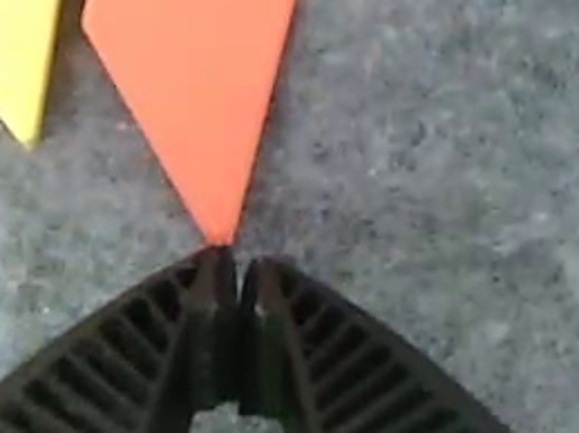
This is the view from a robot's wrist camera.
Prompt: Check whether the distance from the camera to pixel 423,79 exceeds 3 in.
A: No
B: Yes
Response: B

Prompt: camera to pixel 117,85 distance pls
A: 1.3 in
B: 3.3 in
C: 2.0 in
D: 5.3 in
Response: D

Prompt: How far into the scene is pixel 443,282, counting from the camera?
A: 11.3 in
B: 22.8 in
C: 45.9 in
D: 5.6 in
Response: D

Prompt: what depth is pixel 34,21 at
A: 2.2 in
B: 10.7 in
C: 4.9 in
Response: C

